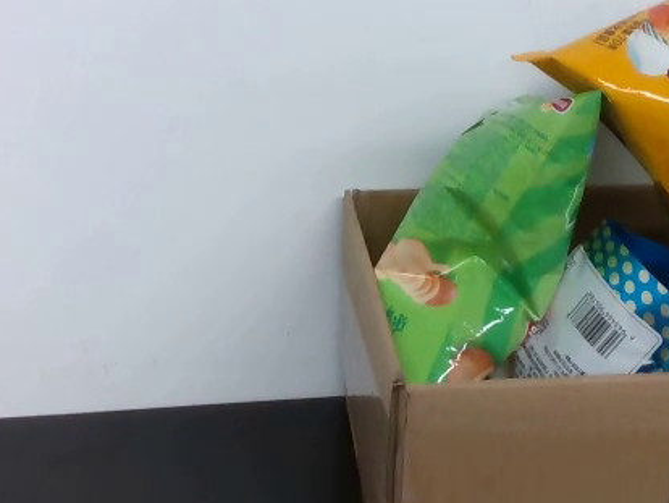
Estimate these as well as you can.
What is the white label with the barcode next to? It is next to a blue area with pale dots.
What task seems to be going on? Packing or unpacking snack bags
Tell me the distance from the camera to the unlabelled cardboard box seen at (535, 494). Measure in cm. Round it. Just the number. 44
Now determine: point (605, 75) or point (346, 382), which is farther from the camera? point (346, 382)
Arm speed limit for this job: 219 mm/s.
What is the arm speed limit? The arm speed limit is 219 mm/s.
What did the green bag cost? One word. Unknown
